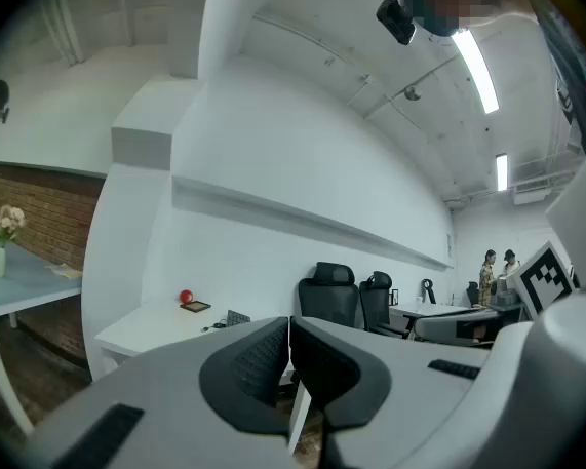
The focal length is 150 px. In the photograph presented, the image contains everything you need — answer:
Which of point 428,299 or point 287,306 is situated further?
point 428,299

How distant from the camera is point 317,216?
3.941 feet

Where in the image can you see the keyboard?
(236,318)

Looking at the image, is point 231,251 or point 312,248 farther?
point 312,248

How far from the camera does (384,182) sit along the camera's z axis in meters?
1.663

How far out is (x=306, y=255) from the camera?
1.269 metres

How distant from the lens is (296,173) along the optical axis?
1134 mm

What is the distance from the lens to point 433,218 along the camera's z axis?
232.2cm

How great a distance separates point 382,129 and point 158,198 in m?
2.669

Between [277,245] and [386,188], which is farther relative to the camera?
[386,188]

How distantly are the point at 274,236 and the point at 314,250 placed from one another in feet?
1.225

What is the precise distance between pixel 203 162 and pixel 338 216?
41.93 inches

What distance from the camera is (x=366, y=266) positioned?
1.571m

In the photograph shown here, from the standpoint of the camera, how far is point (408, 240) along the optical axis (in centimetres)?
174.5

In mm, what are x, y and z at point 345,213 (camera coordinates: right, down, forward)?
(453, -180, 1305)

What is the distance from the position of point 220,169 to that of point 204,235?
44.3 centimetres

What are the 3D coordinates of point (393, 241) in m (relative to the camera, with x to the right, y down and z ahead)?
(1.140, 0.072, 1.586)

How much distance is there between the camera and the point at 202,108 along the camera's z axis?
876 millimetres
